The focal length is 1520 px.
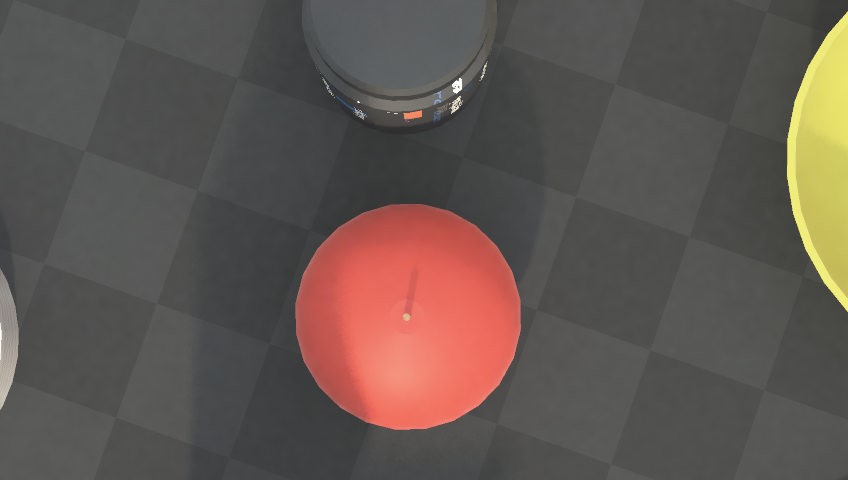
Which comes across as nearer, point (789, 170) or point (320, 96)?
point (789, 170)

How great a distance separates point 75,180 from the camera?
1.947 ft

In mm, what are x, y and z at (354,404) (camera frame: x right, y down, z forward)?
(-24, 58, 533)

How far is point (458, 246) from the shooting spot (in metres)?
0.527

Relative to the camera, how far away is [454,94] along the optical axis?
0.519 m

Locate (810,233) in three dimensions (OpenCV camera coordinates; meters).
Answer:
(0.142, -0.002, 0.555)

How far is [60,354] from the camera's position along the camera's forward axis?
59.0 cm

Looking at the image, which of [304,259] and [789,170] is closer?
[789,170]

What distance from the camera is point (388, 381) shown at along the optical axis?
52.0cm

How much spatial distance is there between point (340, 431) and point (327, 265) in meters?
0.088

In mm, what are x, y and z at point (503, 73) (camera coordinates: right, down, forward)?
(31, -65, 595)

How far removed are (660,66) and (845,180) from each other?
0.275 ft

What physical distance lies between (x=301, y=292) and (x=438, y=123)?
8.8 centimetres

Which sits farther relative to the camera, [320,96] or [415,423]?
[320,96]

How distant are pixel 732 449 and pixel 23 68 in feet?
1.032

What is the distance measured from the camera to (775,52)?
0.596 metres

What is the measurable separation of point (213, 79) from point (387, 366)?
0.149 m

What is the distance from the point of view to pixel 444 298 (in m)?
0.517

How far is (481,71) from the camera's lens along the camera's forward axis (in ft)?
1.757

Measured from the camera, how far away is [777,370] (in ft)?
1.936

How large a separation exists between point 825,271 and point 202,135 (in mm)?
242
